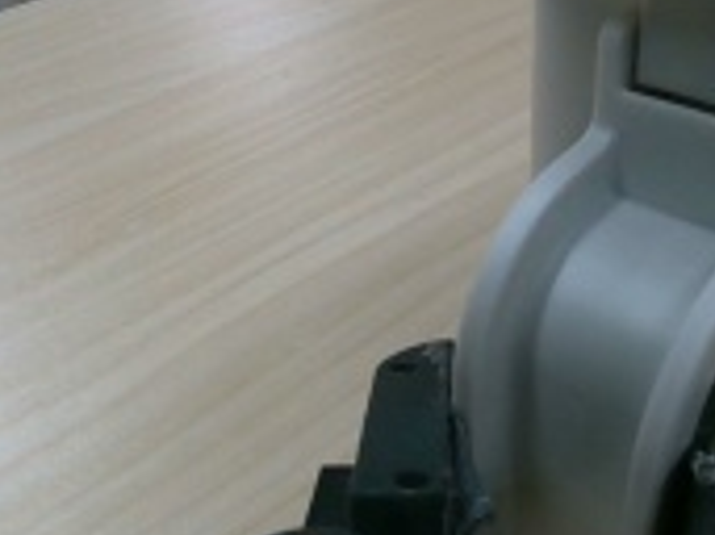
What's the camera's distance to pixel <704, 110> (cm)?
It's 7.0 centimetres away.
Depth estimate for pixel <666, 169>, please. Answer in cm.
The camera is 7.3 centimetres from pixel <666, 169>.
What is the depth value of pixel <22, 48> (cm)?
Looks like 35.9 centimetres.
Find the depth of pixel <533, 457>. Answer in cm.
Maybe 7.8 centimetres.
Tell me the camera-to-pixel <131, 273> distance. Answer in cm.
Around 23.7 centimetres.
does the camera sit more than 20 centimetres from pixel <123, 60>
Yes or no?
Yes
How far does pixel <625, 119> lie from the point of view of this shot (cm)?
It's about 7.4 centimetres away.
